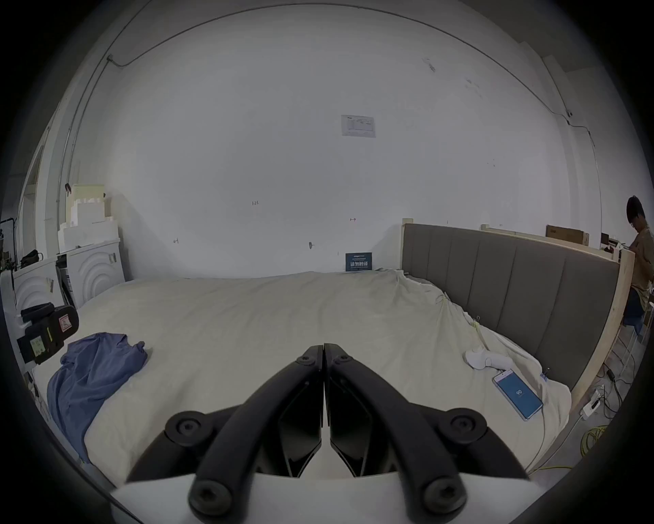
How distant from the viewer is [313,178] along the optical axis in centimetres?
111.7

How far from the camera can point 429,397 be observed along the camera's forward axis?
0.29 meters

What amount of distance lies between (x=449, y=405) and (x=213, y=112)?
181.1cm

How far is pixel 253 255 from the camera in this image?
1.18m

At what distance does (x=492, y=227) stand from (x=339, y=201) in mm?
1402

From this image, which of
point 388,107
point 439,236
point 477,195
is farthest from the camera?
point 477,195

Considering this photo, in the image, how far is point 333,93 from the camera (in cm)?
98.4

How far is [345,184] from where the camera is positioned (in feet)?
3.74

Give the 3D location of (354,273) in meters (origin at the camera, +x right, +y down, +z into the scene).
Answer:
(0.159, 0.066, 1.144)

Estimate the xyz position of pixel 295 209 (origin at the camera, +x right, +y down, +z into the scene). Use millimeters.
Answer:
(-196, -322, 1150)

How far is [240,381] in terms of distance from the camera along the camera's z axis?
0.36 metres

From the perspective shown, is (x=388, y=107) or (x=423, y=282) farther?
(x=388, y=107)

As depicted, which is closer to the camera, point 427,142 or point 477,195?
point 427,142

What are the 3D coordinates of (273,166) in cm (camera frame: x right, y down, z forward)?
(-33.7, -59.3, 107.6)

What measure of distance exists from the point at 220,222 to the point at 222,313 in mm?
704

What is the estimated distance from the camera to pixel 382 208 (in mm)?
1190

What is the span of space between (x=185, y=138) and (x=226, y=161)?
0.44 metres

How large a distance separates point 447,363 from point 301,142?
4.241 ft

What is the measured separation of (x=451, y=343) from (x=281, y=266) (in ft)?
3.36

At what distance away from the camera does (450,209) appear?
48.29 inches

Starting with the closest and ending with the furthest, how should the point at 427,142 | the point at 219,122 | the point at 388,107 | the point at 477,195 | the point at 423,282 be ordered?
the point at 423,282 → the point at 219,122 → the point at 388,107 → the point at 427,142 → the point at 477,195

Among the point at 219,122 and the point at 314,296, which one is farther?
the point at 219,122

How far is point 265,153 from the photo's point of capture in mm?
1051
